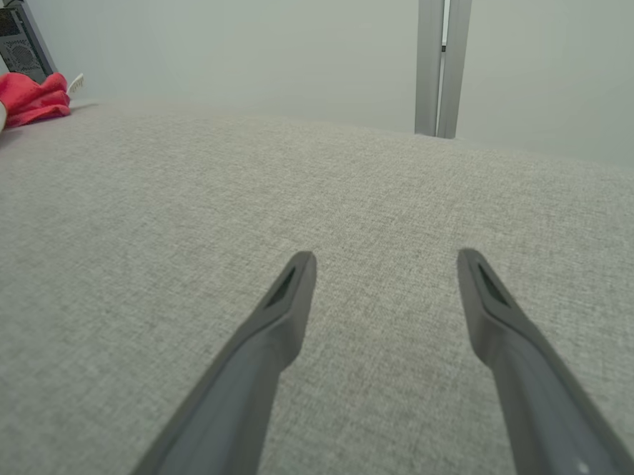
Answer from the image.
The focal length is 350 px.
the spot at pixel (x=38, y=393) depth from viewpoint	5 inches
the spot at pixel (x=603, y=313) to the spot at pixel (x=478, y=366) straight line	2 inches
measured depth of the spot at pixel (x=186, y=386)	4 inches
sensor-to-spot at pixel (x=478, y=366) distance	4 inches
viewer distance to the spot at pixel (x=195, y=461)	2 inches
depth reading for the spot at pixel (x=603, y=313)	4 inches
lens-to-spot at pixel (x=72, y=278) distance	6 inches
